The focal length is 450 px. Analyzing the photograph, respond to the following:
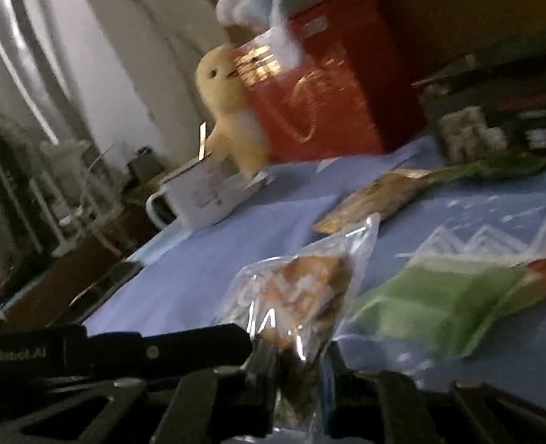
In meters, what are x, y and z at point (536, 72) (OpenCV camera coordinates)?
(0.187, -0.110, 0.271)

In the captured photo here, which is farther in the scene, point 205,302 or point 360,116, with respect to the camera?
point 360,116

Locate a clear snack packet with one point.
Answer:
(300, 293)

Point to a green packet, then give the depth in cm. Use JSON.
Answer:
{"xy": [434, 310], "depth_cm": 19.0}

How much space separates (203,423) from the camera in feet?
0.225

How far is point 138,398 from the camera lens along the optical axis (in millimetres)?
76

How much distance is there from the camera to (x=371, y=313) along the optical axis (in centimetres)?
22.6

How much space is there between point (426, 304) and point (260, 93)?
47.7 centimetres

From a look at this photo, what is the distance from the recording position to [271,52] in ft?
1.681

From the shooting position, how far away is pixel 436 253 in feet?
0.868

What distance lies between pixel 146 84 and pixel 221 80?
25.8 cm

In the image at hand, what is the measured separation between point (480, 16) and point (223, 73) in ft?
1.211

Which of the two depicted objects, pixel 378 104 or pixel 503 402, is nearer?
pixel 503 402

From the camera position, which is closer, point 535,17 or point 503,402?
point 503,402

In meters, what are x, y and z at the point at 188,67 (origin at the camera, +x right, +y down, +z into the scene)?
(-0.172, -0.313, 0.867)

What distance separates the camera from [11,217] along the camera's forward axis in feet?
2.686

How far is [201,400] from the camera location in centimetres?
7.6

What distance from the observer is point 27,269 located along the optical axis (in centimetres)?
83.4

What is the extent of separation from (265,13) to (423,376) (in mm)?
451
